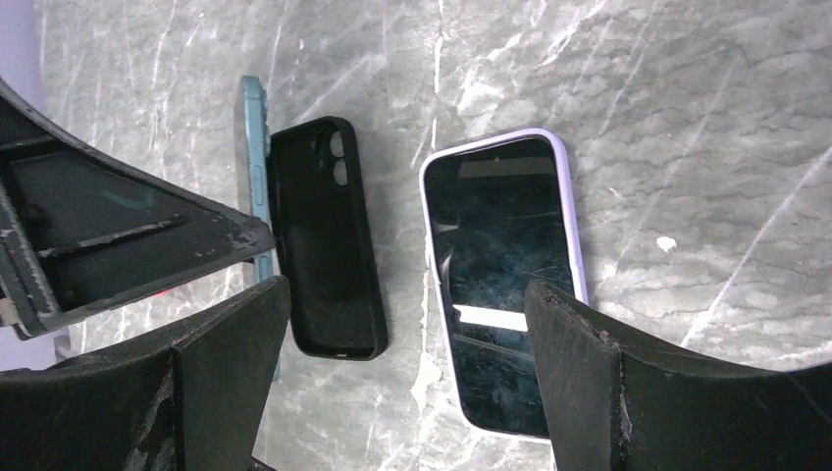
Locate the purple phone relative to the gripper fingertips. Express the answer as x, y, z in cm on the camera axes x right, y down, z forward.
(4.6, 0.7, 6.0)
